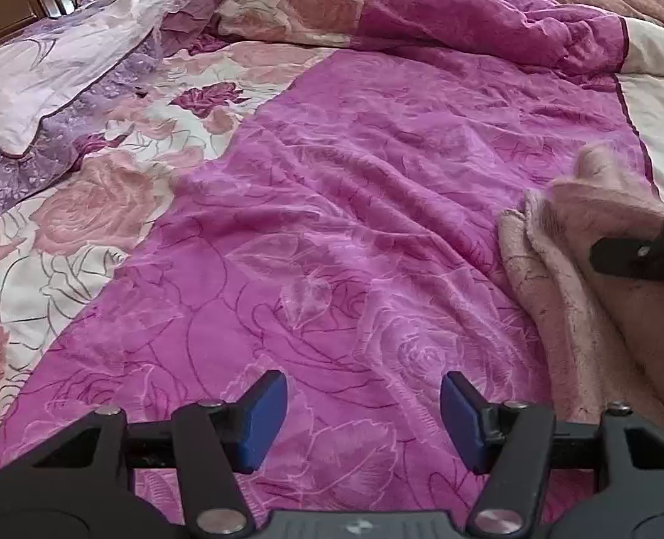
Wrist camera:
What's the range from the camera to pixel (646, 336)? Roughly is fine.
7 inches

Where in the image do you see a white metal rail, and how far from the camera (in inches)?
I can't tell, because I don't see any white metal rail.

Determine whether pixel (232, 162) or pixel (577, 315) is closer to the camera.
Pixel (577, 315)

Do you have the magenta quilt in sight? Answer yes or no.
Yes

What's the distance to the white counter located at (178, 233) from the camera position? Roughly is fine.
I'd need a view that shows the white counter, and this one doesn't.

